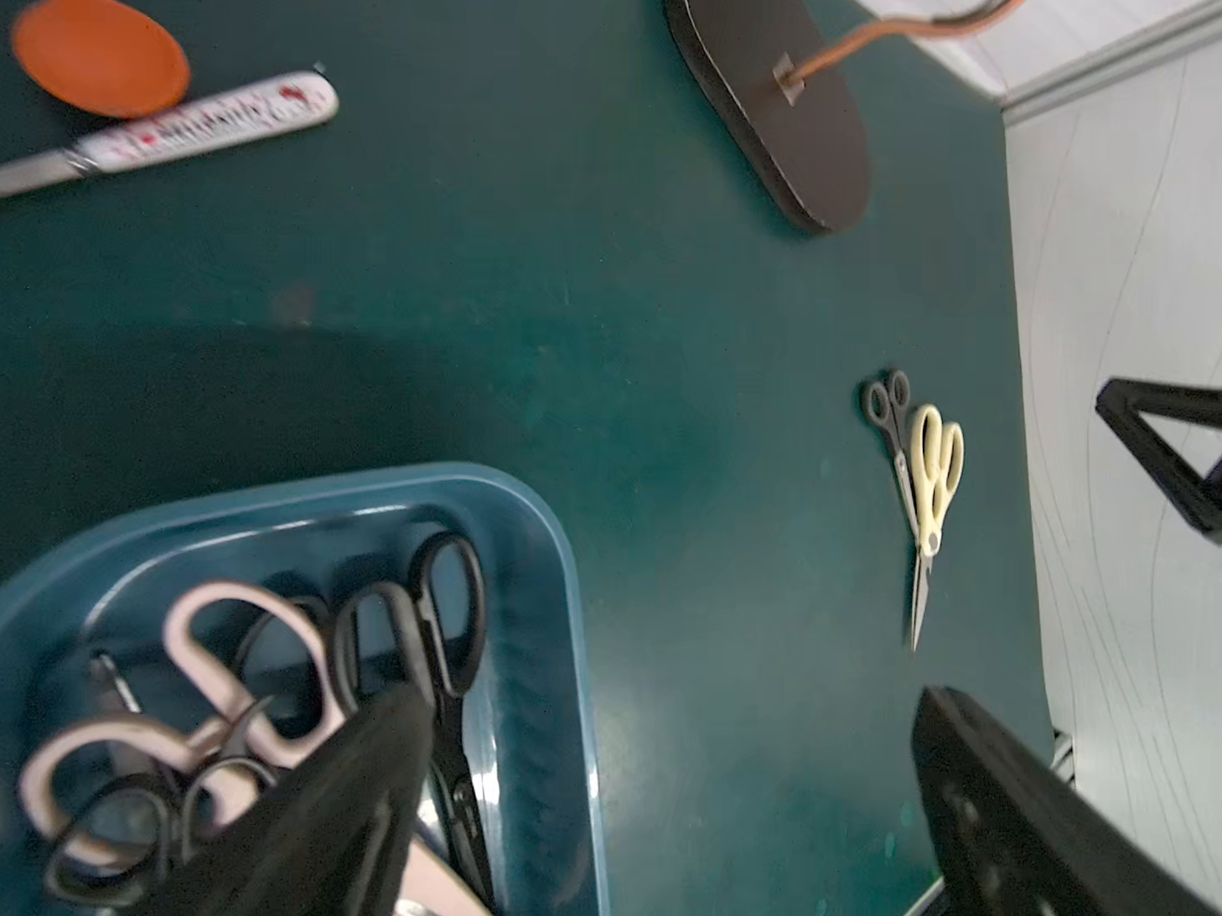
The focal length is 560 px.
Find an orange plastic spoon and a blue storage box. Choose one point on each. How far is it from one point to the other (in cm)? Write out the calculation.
Orange plastic spoon: at (91, 49), depth ≈ 18.3 cm
Blue storage box: at (326, 535), depth ≈ 21.9 cm
Difference in the image plane ≈ 16.5 cm
Depth difference = 21.9 − 18.3 = 3.6 cm
Total distance = √(difference in the image plane² + depth difference²) = √(16.5² + 3.6²) = 16.9 cm
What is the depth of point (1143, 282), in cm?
59.0
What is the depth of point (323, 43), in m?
0.233
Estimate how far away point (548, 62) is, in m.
0.297
